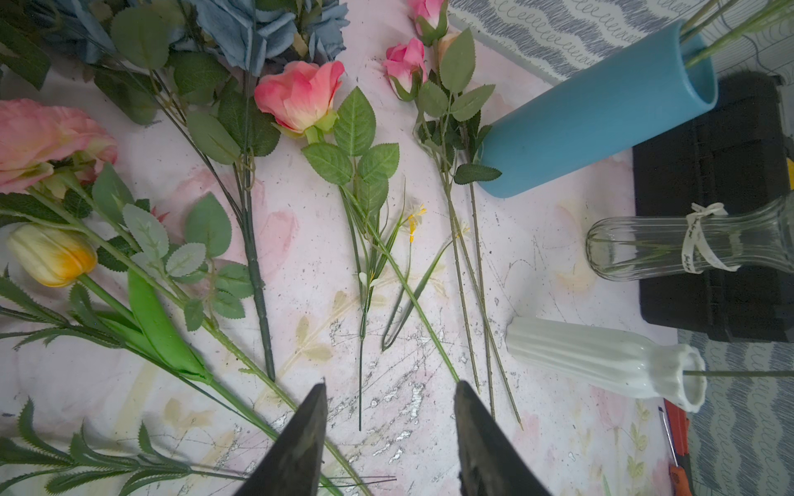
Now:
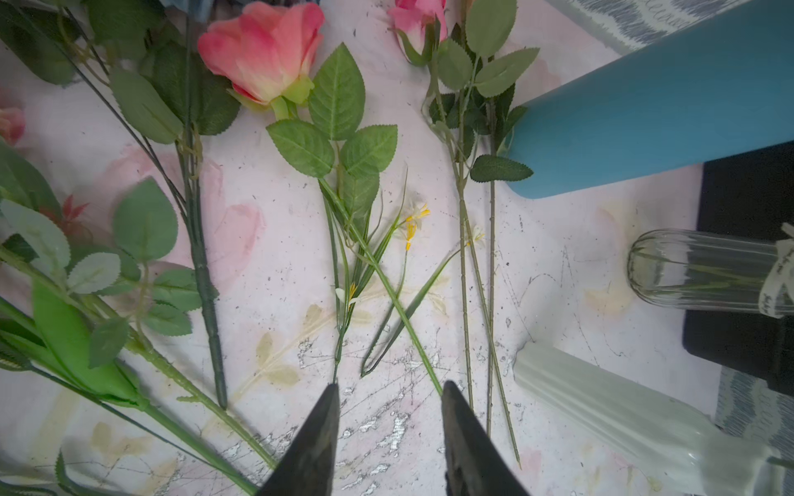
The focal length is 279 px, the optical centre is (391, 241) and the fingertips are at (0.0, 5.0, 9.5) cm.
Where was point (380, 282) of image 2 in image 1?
[392, 270]
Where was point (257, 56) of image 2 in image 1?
[299, 97]
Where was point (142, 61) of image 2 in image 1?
[211, 105]
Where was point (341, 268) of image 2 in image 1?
[362, 257]
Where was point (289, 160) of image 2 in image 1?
[320, 173]
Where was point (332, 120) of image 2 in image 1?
[351, 141]
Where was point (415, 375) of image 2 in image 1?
[426, 349]
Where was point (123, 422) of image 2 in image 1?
[191, 396]
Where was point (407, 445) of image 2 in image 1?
[424, 412]
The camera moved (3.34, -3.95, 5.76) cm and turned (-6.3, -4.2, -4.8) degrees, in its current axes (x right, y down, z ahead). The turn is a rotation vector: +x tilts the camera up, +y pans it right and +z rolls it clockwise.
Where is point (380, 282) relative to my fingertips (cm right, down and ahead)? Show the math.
Same point in image 1: (392, 270)
Lens distortion: small
Without the rotation = (392, 270) rotated by (6.3, 4.2, 4.8) degrees = (411, 240)
Disparity in y = 240 − 282 = -42 px
Pixels from centre = 240 − 241 = -1 px
Depth = (focal length × move down − pixels from centre × move ahead) ÷ disparity = (279 × (-3.95) − (-1) × 5.76) ÷ (-42) = (-1102.05 − (-5.76)) ÷ (-42) = -1096.29 ÷ (-42) = 26.1 cm
Right of the camera ≈ -1.0 cm
Down from the camera ≈ 3.6 cm
Offset = (right, down, depth) − fingertips = (-1.0, 3.6, 26.1) − (0.0, 5.0, 9.5) = (-1.0, -1.4, 16.6) cm
If I closed now, would that point be between the fingertips? no
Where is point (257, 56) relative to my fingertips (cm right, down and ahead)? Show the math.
Same point in image 1: (299, 97)
Lens distortion: small
Without the rotation = (299, 97) rotated by (6.3, 4.2, 4.8) degrees = (330, 52)
Disparity in x = 330 − 257 = 73 px
Pixels from centre = 330 − 391 = -61 px
Depth = (focal length × move right − pixels from centre × move ahead) ÷ disparity = (279 × 3.34 − (-61) × 5.76) ÷ 73 = (931.86 − (-351.36)) ÷ 73 = 1283.22 ÷ 73 = 17.6 cm
Right of the camera ≈ -8.4 cm
Down from the camera ≈ -11.0 cm
Offset = (right, down, depth) − fingertips = (-8.4, -11.0, 17.6) − (0.0, 5.0, 9.5) = (-8.4, -16.0, 8.1) cm
If I closed now, would that point be between the fingertips? no
